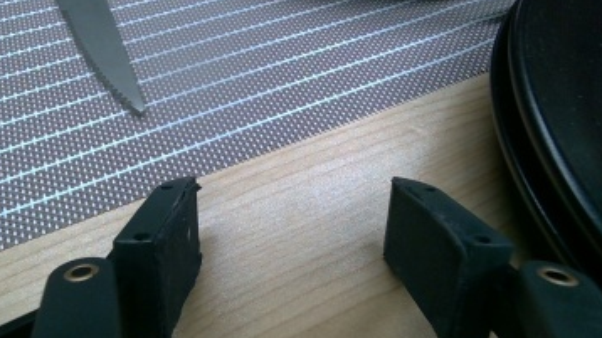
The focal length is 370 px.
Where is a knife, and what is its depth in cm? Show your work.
Pixel: (116, 79)
Endpoints: (84, 53), (120, 38)
Size in the image = √((120 - 84)² + (53 - 38)²) = 39 px
Actual size ≈ 1.6 cm
Depth = focal length × actual size / size in the image = 370 × 1.6 / 39 = 15.2 cm
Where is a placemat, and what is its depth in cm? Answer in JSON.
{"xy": [273, 59], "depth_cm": 14.7}
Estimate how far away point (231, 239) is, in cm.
10.8
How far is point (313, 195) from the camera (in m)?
0.12
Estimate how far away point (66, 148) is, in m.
0.12
